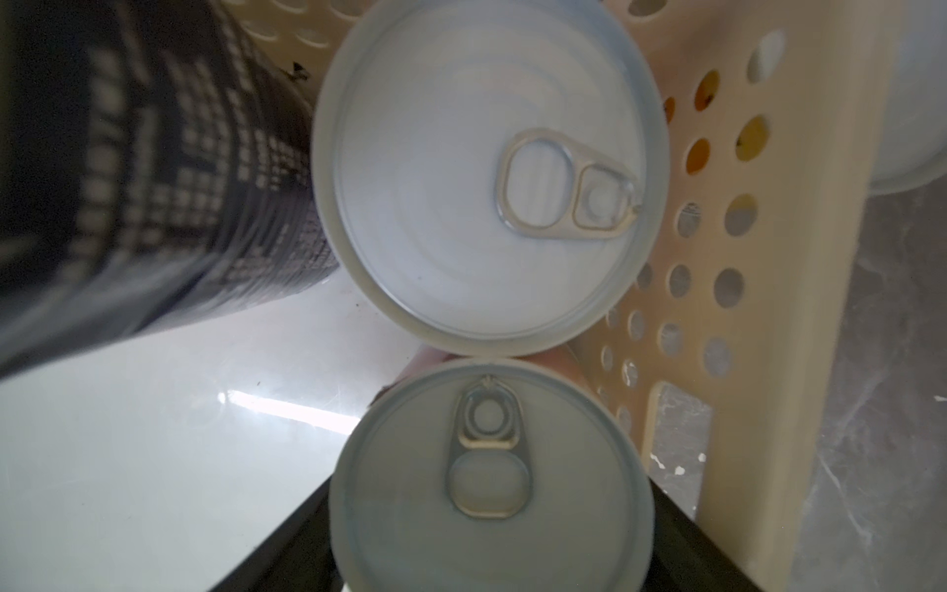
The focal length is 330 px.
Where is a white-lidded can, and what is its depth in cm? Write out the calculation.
Location: (491, 165)
Opposite edges: (313, 177), (668, 177)
Apparent span = 668 - 313 = 355 px
True span ~ 7.8 cm
Depth = focal length * true span / apparent span = 330 * 7.8 / 355 = 7.3 cm
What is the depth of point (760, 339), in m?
0.066
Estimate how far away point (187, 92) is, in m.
0.043
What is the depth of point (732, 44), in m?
0.073
